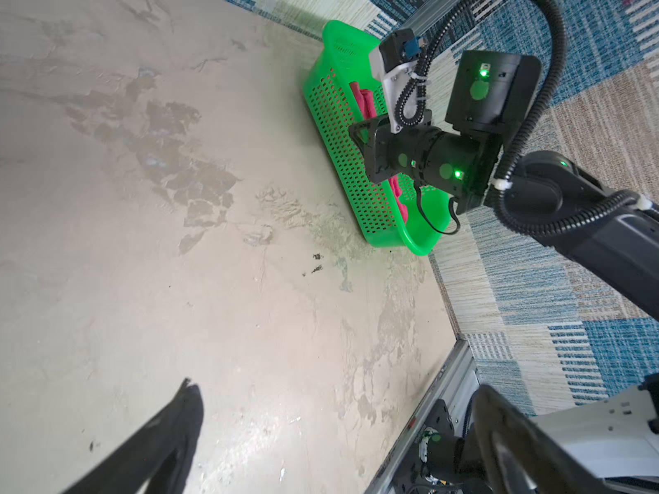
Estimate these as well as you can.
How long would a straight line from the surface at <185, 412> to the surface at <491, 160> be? 29.6 cm
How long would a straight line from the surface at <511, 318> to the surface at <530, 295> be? 6.7 cm
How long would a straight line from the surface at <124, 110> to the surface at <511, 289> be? 73.7 cm
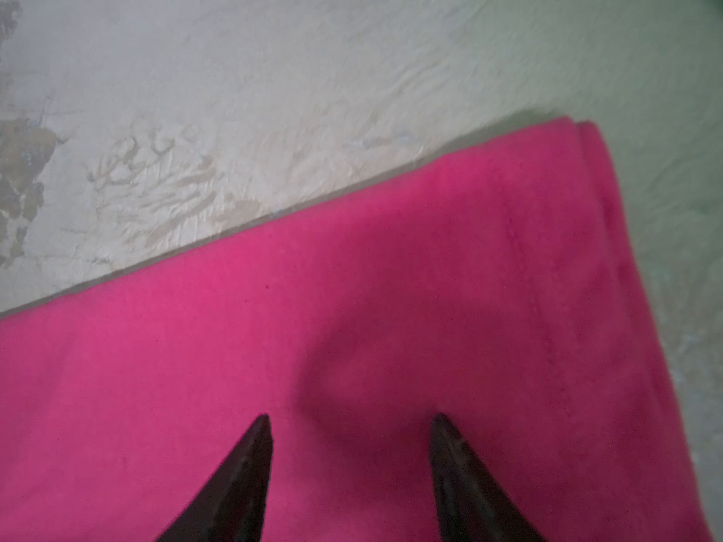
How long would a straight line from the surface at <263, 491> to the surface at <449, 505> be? 5.1 cm
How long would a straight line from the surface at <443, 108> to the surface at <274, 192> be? 6.8 cm
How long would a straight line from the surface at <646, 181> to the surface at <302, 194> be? 10.8 cm
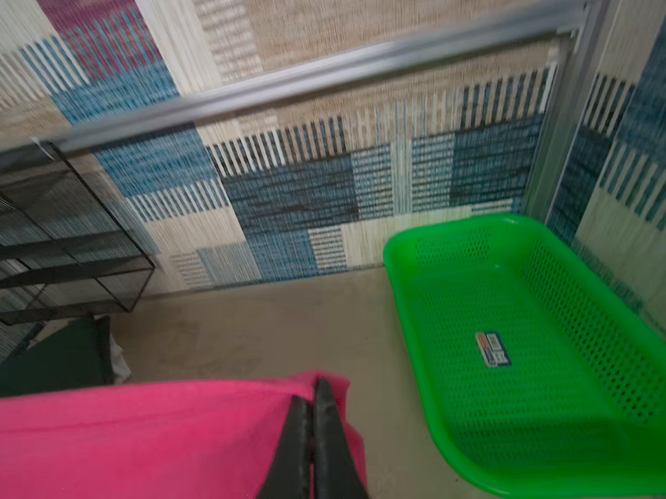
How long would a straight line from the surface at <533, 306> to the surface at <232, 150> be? 57.2 cm
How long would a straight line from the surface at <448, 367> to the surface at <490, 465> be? 11.7 cm
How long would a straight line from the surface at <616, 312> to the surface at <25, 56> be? 87.8 cm
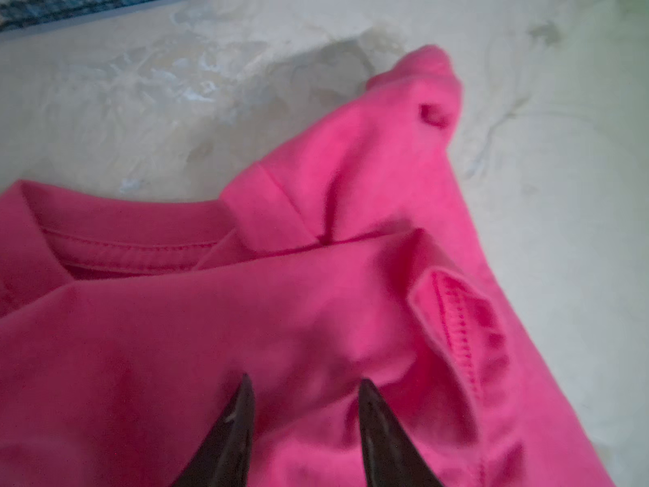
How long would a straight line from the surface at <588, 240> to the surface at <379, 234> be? 13.0 cm
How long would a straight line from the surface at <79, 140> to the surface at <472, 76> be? 19.0 cm
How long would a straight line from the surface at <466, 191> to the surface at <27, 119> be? 19.6 cm
